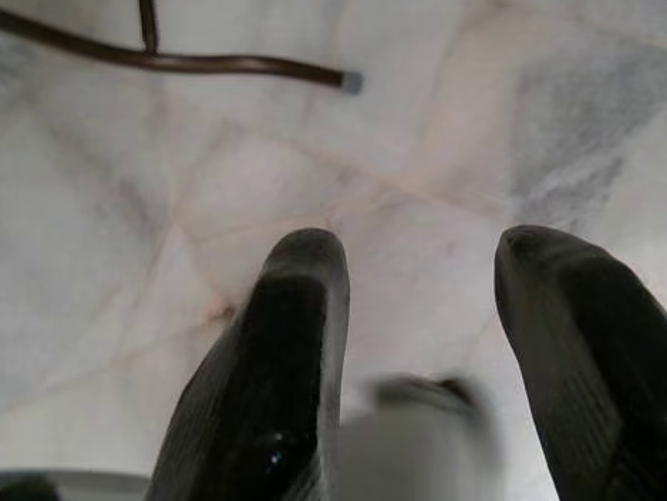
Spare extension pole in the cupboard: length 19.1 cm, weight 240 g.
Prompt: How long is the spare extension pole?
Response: 19.1 cm

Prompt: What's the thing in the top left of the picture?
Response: A thin brown rod or tube with a branch and a grey tip

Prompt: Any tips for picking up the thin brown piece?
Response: Close the fingers across its thin section and grip gently so it doesn't roll or twist.

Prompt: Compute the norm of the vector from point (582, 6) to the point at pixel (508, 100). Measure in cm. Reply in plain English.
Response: Best guess: 13.9 centimeters.

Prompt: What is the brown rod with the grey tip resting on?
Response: The brown rod is lying on a pale marble-patterned surface.

